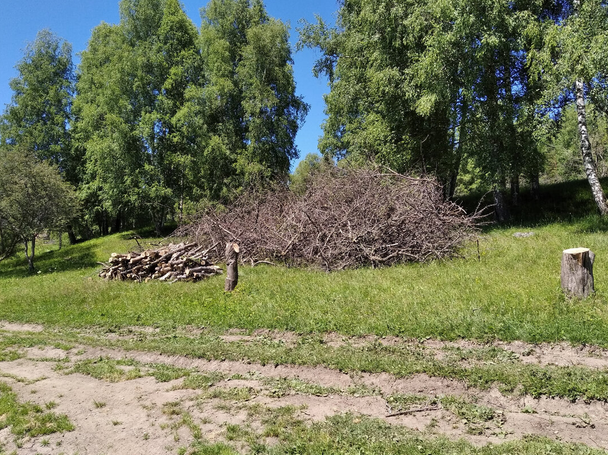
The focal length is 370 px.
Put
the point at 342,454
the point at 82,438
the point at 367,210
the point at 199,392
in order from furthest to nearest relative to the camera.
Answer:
1. the point at 367,210
2. the point at 199,392
3. the point at 82,438
4. the point at 342,454

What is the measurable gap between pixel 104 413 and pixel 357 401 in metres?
3.11

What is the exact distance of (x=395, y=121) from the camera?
1900 cm

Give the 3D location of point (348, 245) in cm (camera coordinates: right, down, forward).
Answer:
(139, 56, 1135)

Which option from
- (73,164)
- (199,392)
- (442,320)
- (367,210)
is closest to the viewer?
(199,392)

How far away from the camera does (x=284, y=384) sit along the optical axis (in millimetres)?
4879

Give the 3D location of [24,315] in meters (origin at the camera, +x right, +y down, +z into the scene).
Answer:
(-8.07, 2.56, 10.46)

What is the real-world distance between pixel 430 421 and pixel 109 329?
733 centimetres

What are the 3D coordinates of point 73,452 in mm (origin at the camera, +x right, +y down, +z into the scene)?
(-2377, 2321, 3711)

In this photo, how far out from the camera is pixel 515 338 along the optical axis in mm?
5221

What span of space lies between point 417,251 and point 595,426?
767cm

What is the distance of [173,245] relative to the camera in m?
14.5

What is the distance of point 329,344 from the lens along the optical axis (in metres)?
5.96

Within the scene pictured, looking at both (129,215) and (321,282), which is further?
(129,215)

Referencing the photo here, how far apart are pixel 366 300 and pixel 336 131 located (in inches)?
781

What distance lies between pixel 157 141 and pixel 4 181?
9.76 metres

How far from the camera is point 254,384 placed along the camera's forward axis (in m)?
5.00

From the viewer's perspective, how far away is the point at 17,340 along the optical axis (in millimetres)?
8106

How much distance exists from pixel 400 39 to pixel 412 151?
5478mm

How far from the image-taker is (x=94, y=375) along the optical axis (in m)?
5.82

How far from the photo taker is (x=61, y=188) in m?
21.1

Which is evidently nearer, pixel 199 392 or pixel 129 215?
pixel 199 392

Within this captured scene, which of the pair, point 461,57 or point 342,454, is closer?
point 342,454
